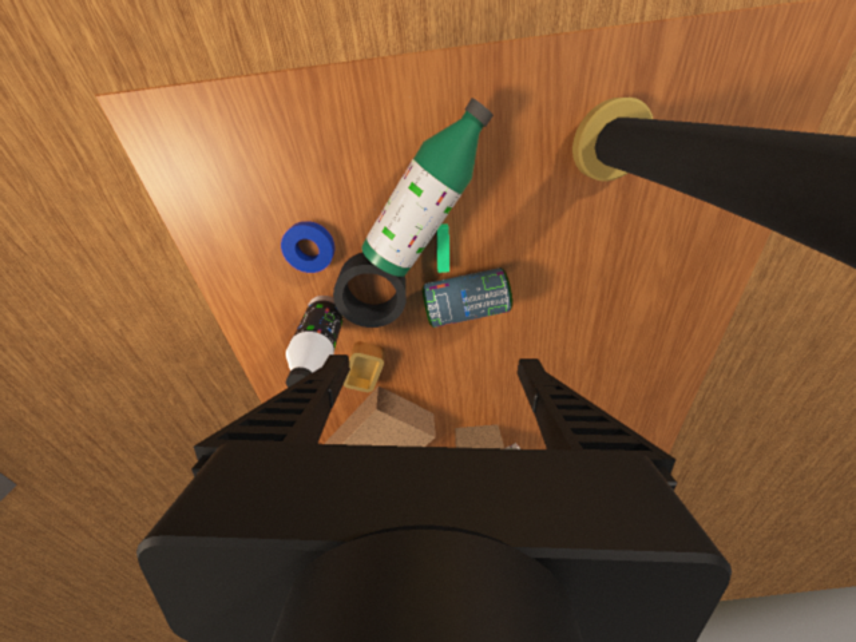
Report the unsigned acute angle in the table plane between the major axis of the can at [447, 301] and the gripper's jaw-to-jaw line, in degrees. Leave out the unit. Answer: 12
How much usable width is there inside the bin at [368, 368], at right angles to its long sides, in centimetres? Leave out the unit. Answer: 4
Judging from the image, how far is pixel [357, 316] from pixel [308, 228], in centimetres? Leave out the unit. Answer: 14
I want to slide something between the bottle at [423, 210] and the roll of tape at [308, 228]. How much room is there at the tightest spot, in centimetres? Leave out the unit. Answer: 4
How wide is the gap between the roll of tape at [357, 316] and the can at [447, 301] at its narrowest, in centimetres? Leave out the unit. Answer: 2
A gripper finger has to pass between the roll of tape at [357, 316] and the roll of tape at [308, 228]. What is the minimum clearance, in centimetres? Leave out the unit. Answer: 2
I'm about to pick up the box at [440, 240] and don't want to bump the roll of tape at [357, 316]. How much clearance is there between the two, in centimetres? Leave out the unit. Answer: 5
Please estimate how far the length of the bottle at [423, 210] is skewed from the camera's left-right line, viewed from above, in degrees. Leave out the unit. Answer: 56
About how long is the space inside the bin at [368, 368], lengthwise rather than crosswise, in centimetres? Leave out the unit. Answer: 7
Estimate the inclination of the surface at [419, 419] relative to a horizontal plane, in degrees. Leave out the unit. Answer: 90
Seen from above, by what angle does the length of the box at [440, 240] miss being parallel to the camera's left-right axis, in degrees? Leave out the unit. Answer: 87
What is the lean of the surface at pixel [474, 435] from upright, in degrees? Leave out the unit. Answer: 0
